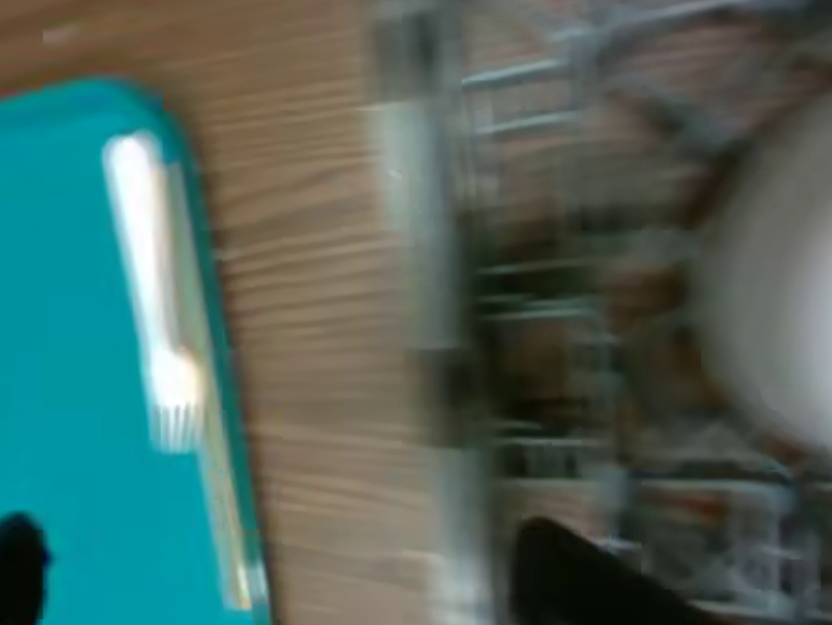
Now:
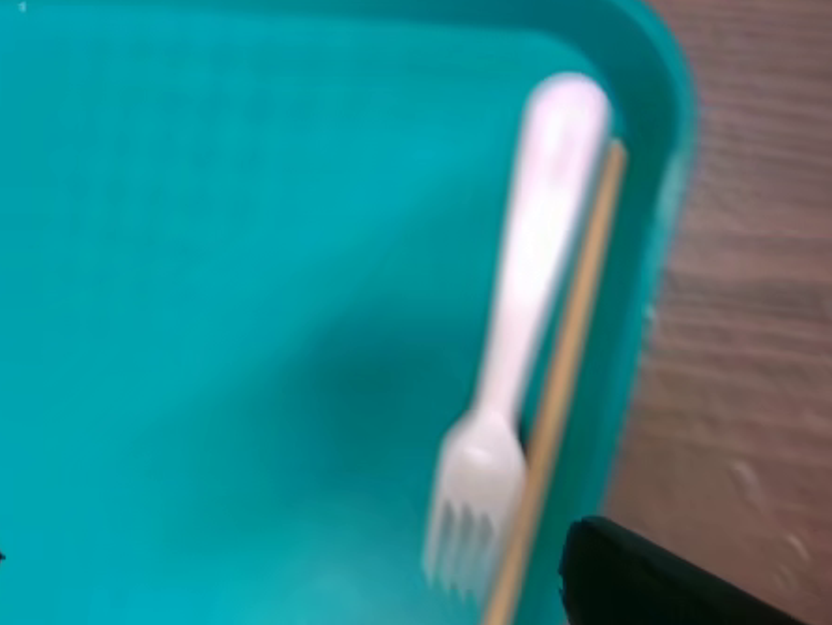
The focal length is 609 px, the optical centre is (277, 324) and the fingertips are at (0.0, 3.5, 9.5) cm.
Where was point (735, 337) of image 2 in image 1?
[268, 255]
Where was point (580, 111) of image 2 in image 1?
[130, 155]
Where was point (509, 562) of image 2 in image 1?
[210, 420]
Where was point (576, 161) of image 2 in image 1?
[142, 189]
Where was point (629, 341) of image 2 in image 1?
[209, 279]
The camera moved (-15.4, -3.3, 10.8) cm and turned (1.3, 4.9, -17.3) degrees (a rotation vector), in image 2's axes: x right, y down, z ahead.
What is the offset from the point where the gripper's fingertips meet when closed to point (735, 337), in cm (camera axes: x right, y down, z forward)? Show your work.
In image 1: (268, 255)
Lens distortion: small
Corrected for the turn = (268, 255) rotated by (-1.3, -4.9, 17.3) degrees = (236, 261)
Shift in x = 236 - 735 = -499 px
Pixels from centre = 236 - 277 = -41 px
Depth = (focal length × move right - pixels from centre × move ahead) / shift = (609 × (-15.4) - (-41) × 10.8) / (-499) = (-9378.6 - (-442.8)) / (-499) = -8935.8 / (-499) = 17.9 cm
Right of the camera ≈ 13.7 cm
Down from the camera ≈ 0.4 cm
From the fingertips = (right, down, depth) - fingertips = (13.7, 0.4, 17.9) - (0.0, 3.5, 9.5) = (13.7, -3.1, 8.4) cm
Between the fingers? no
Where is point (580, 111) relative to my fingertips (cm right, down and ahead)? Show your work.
In image 1: (130, 155)
Lens distortion: small
Corrected for the turn = (130, 155) rotated by (-1.3, -4.9, 17.3) degrees = (132, 122)
Shift in x = 132 - 580 = -448 px
Pixels from centre = 132 - 277 = -145 px
Depth = (focal length × move right - pixels from centre × move ahead) / shift = (609 × (-15.4) - (-145) × 10.8) / (-448) = (-9378.6 - (-1566)) / (-448) = -7812.6 / (-448) = 17.4 cm
Right of the camera ≈ 8.8 cm
Down from the camera ≈ -6.2 cm
From the fingertips = (right, down, depth) - fingertips = (8.8, -6.2, 17.4) - (0.0, 3.5, 9.5) = (8.8, -9.7, 7.9) cm
Between the fingers? no
